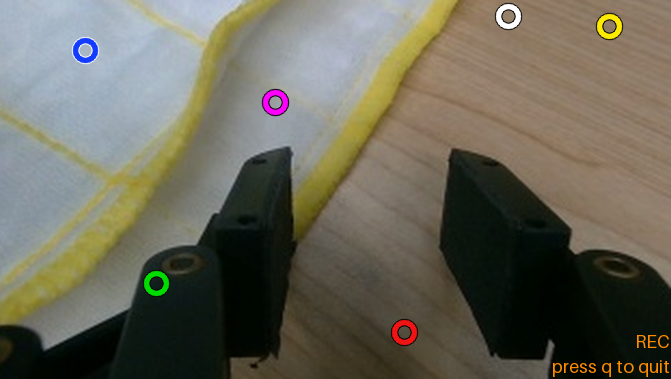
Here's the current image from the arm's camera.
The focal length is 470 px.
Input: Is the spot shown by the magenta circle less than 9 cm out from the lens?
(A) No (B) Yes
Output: (A)
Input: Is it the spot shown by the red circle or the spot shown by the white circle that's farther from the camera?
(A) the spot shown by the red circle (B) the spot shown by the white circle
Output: (B)
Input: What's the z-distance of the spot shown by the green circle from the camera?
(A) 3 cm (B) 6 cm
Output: (B)
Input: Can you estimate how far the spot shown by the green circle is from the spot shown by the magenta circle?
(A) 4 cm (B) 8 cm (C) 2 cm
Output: (B)
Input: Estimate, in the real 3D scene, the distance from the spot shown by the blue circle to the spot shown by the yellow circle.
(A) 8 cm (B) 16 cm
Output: (B)
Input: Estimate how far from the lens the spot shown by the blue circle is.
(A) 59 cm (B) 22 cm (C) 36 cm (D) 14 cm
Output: (D)
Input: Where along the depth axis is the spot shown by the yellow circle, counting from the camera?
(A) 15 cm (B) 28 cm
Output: (A)
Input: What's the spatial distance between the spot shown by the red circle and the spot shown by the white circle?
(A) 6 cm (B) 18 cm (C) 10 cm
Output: (C)
